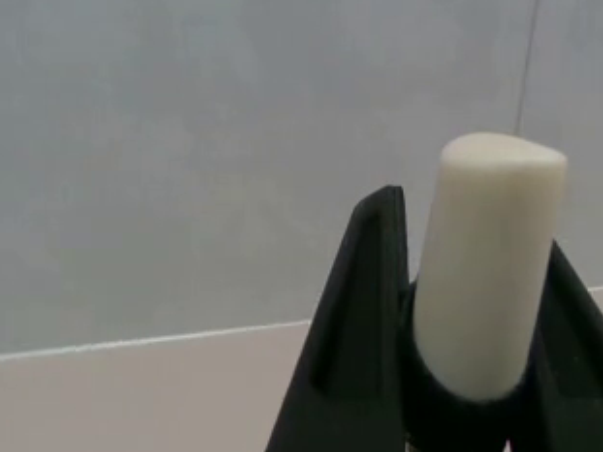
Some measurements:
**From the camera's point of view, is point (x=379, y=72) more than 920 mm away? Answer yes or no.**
no

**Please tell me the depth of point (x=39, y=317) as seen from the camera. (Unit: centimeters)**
Measured from the camera, point (x=39, y=317) is 64.0 cm away.

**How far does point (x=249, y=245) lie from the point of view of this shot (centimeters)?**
In camera coordinates, point (x=249, y=245) has a depth of 62.0 cm.

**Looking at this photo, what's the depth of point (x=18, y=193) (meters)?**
Point (x=18, y=193) has a depth from the camera of 0.570 m.

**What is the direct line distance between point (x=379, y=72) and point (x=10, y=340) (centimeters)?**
Measured in 3D, the distance from point (x=379, y=72) to point (x=10, y=340) is 43.7 cm.

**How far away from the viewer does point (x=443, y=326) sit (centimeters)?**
The estimated depth of point (x=443, y=326) from the camera is 7.4 cm.

